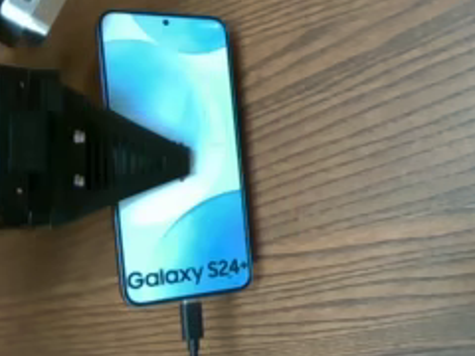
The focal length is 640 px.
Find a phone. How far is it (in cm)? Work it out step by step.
Position in the image: (183, 234)
Endpoints: (162, 13), (188, 297)
Apparent span = sqrt((188 - 162)^2 + (297 - 13)^2) = 285 px
Real span ≈ 15.7 cm
Depth = focal length * real span / apparent span = 640 * 15.7 / 285 = 35.3 cm
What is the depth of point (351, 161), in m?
0.369
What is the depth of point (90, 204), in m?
0.305
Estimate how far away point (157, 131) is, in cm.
34.7
